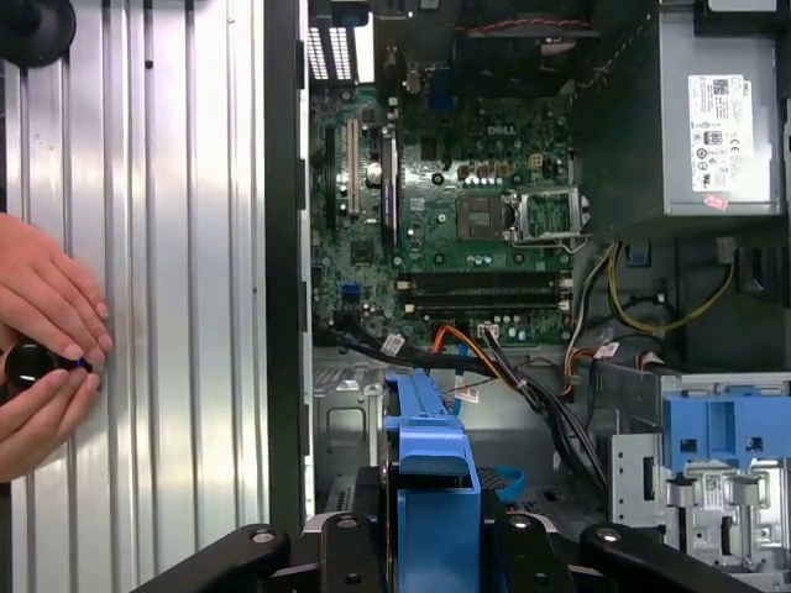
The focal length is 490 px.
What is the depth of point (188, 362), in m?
0.470
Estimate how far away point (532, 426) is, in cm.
47.8
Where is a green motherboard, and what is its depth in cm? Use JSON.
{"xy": [476, 219], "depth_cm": 46.0}
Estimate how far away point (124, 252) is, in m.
0.471
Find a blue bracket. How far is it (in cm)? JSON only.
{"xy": [737, 426], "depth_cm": 30.6}
